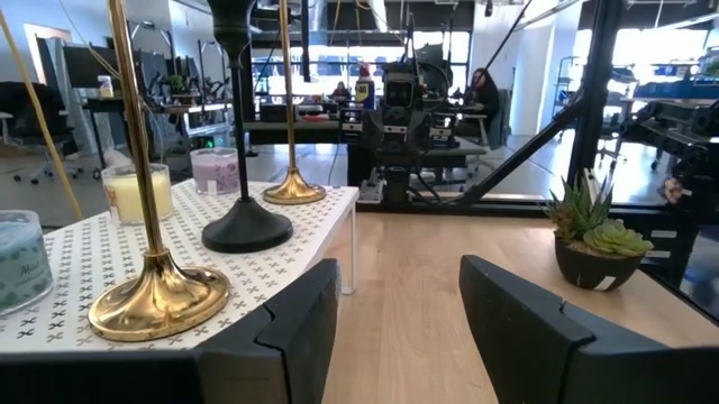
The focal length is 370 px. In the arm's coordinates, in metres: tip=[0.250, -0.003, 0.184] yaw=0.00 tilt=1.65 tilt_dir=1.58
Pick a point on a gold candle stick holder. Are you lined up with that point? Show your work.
Gold candle stick holder: at (165, 301)
Where the gripper would land if lowered straight down: below the picture
Offset right in the picture ≈ -0.108 m
Offset up in the picture ≈ 0.059 m
Picture right, in the arm's axes = (cos(yaw), sin(yaw)) = (cos(0.00), sin(0.00)) = (1.000, 0.000)
Picture up, in the arm's axes = (-sin(yaw), cos(yaw)) = (0.000, 1.000)
Move = offset right × picture right + offset up × picture up = -0.108 × (1.000, 0.000) + 0.059 × (0.000, 1.000) = (-0.108, 0.059) m
New position = tip + move = (0.250, -0.003) + (-0.108, 0.059) = (0.142, 0.056) m
Distance to move = √((-0.108)² + 0.059²) = 0.123 m
Lined up (within 0.02 m)? 0.123 ≥ 0.02, so no
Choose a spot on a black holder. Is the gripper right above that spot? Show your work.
Black holder: at (251, 230)
Where the gripper would land if lowered straight down: below the picture
Offset right in the picture ≈ -0.092 m
Offset up in the picture ≈ 0.150 m
Picture right, in the arm's axes = (cos(yaw), sin(yaw)) = (cos(0.00), sin(0.00)) = (1.000, 0.000)
Picture up, in the arm's axes = (-sin(yaw), cos(yaw)) = (0.000, 1.000)
Move = offset right × picture right + offset up × picture up = -0.092 × (1.000, 0.000) + 0.150 × (0.000, 1.000) = (-0.092, 0.150) m
New position = tip + move = (0.250, -0.003) + (-0.092, 0.150) = (0.158, 0.147) m
Distance to move = √((-0.092)² + 0.150²) = 0.176 m
Lined up (within 0.02 m)? 0.176 ≥ 0.02, so no
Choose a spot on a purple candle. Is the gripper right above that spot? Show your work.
Purple candle: at (216, 174)
Where the gripper would land if lowered straight down: below the picture
Offset right in the picture ≈ -0.169 m
Offset up in the picture ≈ 0.282 m
Picture right, in the arm's axes = (cos(yaw), sin(yaw)) = (cos(0.00), sin(0.00)) = (1.000, 0.000)
Picture up, in the arm's axes = (-sin(yaw), cos(yaw)) = (0.000, 1.000)
Move = offset right × picture right + offset up × picture up = -0.169 × (1.000, 0.000) + 0.282 × (0.000, 1.000) = (-0.169, 0.282) m
New position = tip + move = (0.250, -0.003) + (-0.169, 0.282) = (0.081, 0.279) m
Distance to move = √((-0.169)² + 0.282²) = 0.329 m
Lined up (within 0.02 m)? 0.329 ≥ 0.02, so no
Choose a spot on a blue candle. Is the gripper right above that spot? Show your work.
Blue candle: at (26, 275)
Where the gripper would land if lowered straight down: below the picture
Offset right in the picture ≈ -0.185 m
Offset up in the picture ≈ 0.069 m
Picture right, in the arm's axes = (cos(yaw), sin(yaw)) = (cos(0.00), sin(0.00)) = (1.000, 0.000)
Picture up, in the arm's axes = (-sin(yaw), cos(yaw)) = (0.000, 1.000)
Move = offset right × picture right + offset up × picture up = -0.185 × (1.000, 0.000) + 0.069 × (0.000, 1.000) = (-0.185, 0.069) m
New position = tip + move = (0.250, -0.003) + (-0.185, 0.069) = (0.065, 0.066) m
Distance to move = √((-0.185)² + 0.069²) = 0.197 m
Lined up (within 0.02 m)? 0.197 ≥ 0.02, so no
